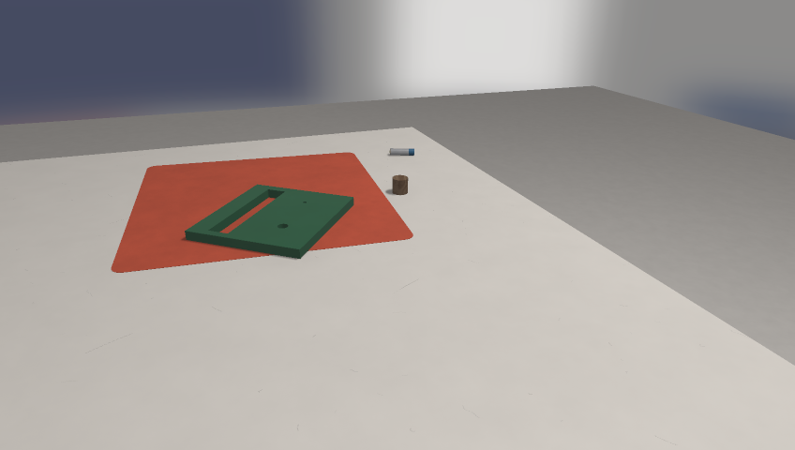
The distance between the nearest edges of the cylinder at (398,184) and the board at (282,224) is 0.083 m.
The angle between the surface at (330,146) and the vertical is 90 degrees.
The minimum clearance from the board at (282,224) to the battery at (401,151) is 0.271 m.
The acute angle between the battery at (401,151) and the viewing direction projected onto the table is 89 degrees.
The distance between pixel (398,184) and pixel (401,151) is 0.220 m.
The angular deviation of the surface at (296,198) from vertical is 90 degrees.
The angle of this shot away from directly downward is 65 degrees.
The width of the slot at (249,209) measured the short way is 0.031 m.
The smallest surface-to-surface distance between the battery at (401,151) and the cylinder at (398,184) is 0.192 m.
